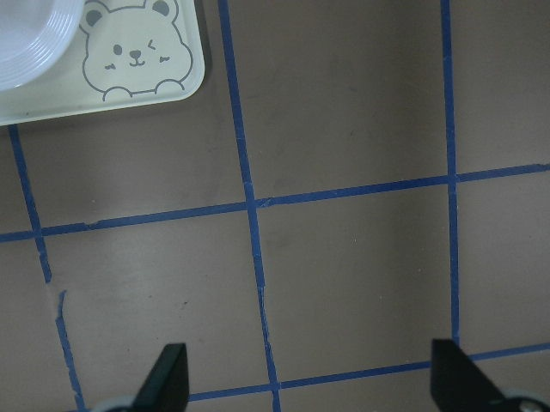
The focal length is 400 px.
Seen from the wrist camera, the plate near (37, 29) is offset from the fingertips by 25.3cm left.
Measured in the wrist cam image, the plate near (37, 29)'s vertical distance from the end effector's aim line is 20.7cm up.
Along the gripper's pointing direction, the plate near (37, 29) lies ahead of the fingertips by 26.2cm.
